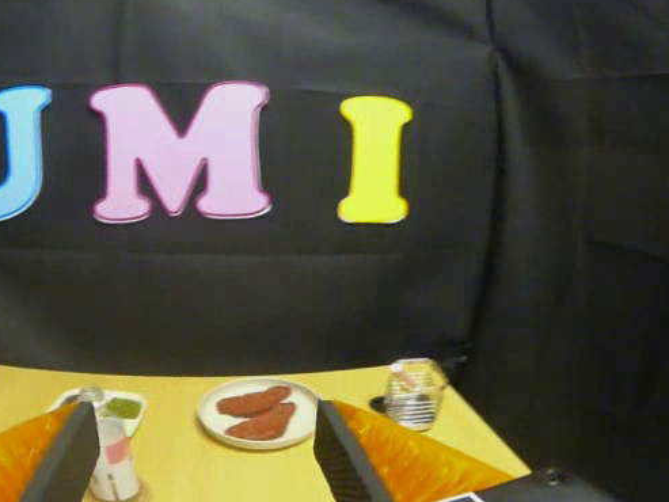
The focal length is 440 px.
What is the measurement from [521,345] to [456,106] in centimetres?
65.5

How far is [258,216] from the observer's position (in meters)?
0.86

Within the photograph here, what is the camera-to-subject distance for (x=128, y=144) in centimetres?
75.1

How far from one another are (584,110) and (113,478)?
1.11 metres

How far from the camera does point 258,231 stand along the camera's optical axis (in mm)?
868

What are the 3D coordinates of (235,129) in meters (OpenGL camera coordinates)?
(-0.183, 0.269, -0.813)

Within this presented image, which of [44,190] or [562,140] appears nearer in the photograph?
[44,190]

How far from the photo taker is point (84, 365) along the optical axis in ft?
2.66

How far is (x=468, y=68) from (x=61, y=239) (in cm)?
101.1

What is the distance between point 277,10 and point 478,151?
57.8 centimetres

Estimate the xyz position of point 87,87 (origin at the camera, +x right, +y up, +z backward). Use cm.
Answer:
(-45.7, 36.4, -70.1)

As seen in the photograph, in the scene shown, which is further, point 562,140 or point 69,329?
point 562,140

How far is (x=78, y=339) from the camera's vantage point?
796mm

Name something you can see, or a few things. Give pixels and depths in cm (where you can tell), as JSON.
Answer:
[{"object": "clear glass cup", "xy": [417, 392]}, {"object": "small dish", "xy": [124, 406], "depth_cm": 62.2}, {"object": "white plate", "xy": [258, 415], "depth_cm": 64.5}]

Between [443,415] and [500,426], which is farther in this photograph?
[500,426]

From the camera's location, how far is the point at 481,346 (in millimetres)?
1110

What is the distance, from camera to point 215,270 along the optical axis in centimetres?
85.7

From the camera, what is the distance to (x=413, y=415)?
0.65m
